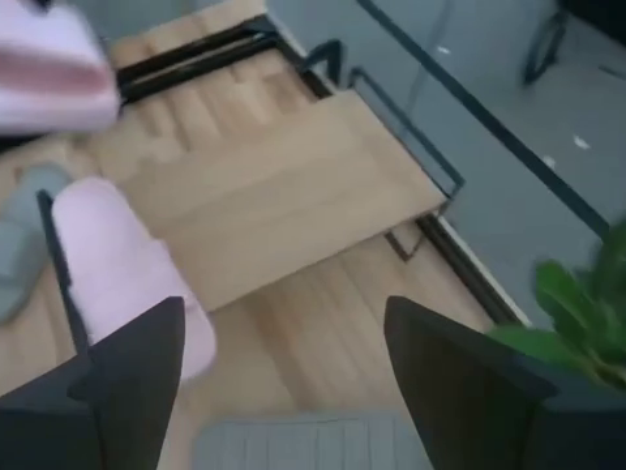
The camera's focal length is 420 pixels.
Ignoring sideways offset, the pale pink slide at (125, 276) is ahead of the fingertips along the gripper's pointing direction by 243 millimetres.
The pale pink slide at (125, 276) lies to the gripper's left.
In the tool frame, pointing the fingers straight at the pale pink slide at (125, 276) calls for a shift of 122 millimetres left and 108 millimetres down.
